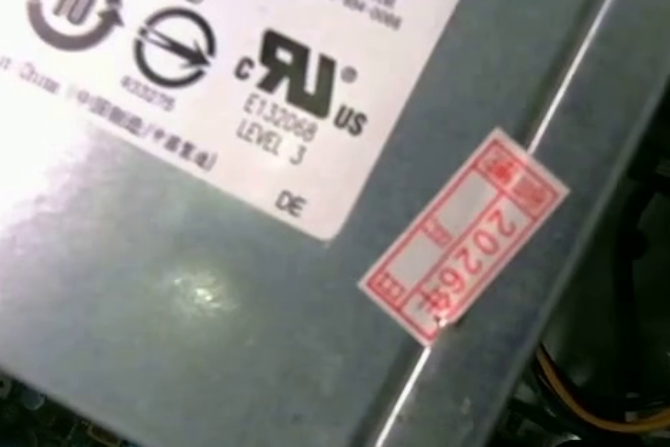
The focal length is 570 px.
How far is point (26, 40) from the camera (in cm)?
4.1
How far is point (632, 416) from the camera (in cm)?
13.6
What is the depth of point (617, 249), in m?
0.19
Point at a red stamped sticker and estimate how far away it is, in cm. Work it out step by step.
Pixel: (500, 197)
Edges: (393, 318), (533, 160)
Size in the image = √((533 - 393)² + (318 - 160)²) = 211 px
Physical size ≈ 1.5 cm
Distance = focal length × physical size / size in the image = 570 × 1.5 / 211 = 4.1 cm
